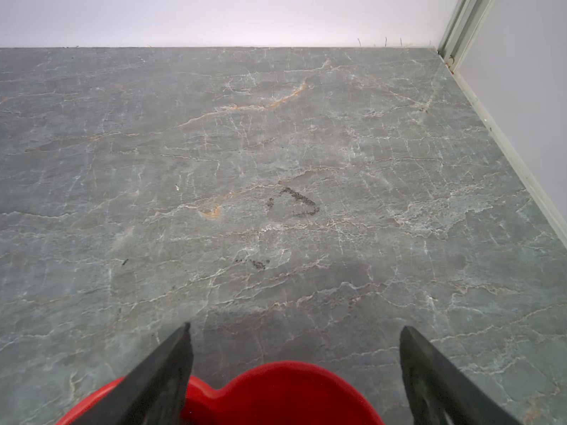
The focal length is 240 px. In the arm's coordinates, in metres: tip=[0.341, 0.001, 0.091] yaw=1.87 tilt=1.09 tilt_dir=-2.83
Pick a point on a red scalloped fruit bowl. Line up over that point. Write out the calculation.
Red scalloped fruit bowl: pixel (282, 393)
Going straight down, the gripper lands at: (292, 360)
Gap right in the picture: about -0.004 m
Gap up in the picture: about -0.017 m
Picture right, in the arm's axes = (cos(yaw), sin(yaw)) = (cos(1.87), sin(1.87)) = (-0.295, 0.956)
Picture up, in the arm's axes = (-sin(yaw), cos(yaw)) = (-0.956, -0.295)
Move = gap right * picture right + gap up * picture up = -0.004 * (-0.295, 0.956) + (-0.017) * (-0.956, -0.295) = (0.017, 0.001) m
Goal = tip + move = (0.341, 0.001) + (0.017, 0.001) = (0.358, 0.002) m
Distance to move = sqrt(0.017^2 + 0.001^2) = 0.017 m
Lined up before the move (within 0.02 m)? 0.017 < 0.02, so yes
